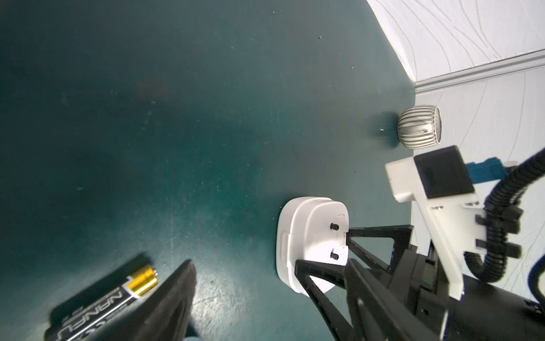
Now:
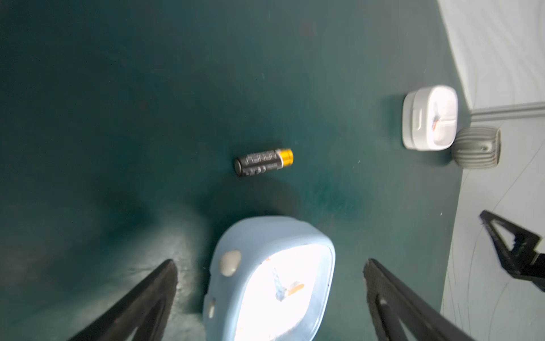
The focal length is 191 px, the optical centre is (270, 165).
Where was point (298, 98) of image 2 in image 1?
[155, 189]
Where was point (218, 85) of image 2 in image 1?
out of view
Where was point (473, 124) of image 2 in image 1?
[416, 96]
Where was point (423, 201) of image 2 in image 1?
[374, 199]
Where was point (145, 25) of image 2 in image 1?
out of view
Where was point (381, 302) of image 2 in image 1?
on the gripper
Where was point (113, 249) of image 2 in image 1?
out of view
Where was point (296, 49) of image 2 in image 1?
[130, 129]
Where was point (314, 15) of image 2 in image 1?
[154, 69]
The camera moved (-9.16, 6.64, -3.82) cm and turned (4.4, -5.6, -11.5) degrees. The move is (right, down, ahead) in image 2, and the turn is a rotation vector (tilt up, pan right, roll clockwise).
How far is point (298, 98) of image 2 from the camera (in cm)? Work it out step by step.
Same point in image 1: (155, 189)
Lens distortion: small
Corrected for the turn = (155, 189) rotated by (-4.4, 5.6, 11.5) degrees = (174, 182)
Parallax in x = 174 − 298 = -124 px
Pixels from centre = 174 − 270 = -96 px
Depth = (focal length × move right − pixels from centre × move ahead) / parallax = (191 × (-9.16) − (-96) × (-3.82)) / (-124) = (-1749.56 − 366.72) / (-124) = -2116.28 / (-124) = 17.1 cm
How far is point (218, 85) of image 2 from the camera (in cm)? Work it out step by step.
Same point in image 1: out of view, so can't triangulate
Estimated depth ≈ 12.7 cm
